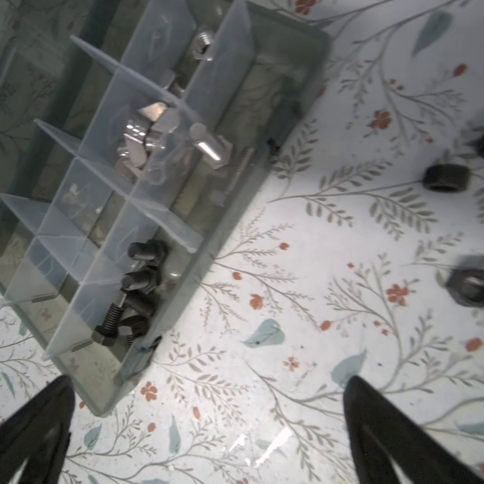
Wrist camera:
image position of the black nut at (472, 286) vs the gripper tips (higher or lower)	higher
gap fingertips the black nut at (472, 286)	18 centimetres
